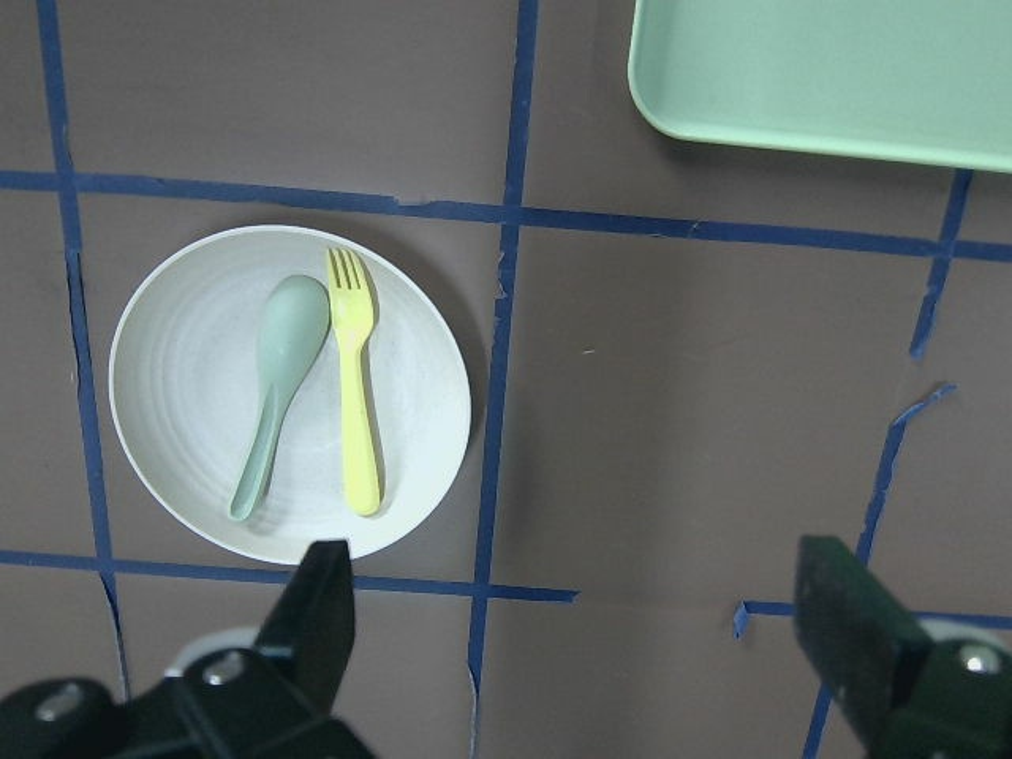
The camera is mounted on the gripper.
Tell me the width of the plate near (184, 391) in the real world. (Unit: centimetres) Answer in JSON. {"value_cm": 19.6}
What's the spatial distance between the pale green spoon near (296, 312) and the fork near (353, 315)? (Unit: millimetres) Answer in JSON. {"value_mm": 31}
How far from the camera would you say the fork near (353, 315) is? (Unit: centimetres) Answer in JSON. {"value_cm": 40.7}
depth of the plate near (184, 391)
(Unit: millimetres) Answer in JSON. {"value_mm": 422}
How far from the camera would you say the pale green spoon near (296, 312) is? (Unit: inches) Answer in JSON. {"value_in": 15.9}
